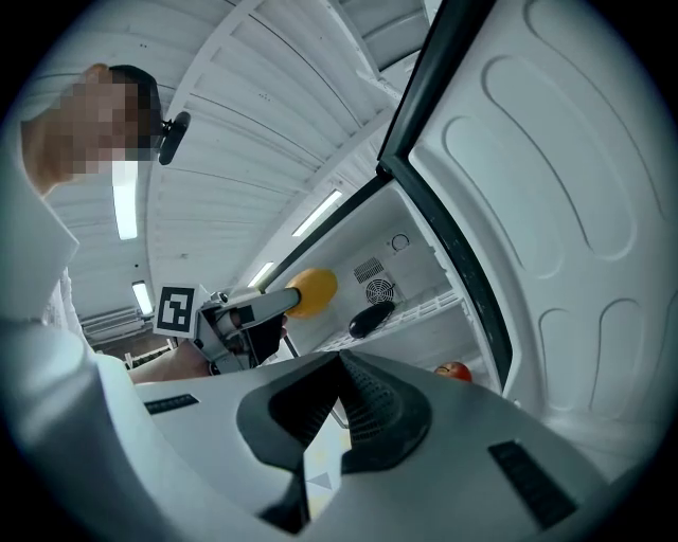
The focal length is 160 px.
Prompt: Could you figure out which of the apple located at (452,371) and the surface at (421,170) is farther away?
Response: I'd go with the apple located at (452,371).

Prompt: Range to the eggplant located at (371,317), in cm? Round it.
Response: It's about 29cm away.

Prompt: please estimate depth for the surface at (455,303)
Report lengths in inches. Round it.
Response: Maybe 8in.

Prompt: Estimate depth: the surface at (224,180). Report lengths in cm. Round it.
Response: 146cm, roughly.

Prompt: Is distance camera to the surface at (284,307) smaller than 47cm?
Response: yep

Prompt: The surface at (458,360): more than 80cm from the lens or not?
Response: nope

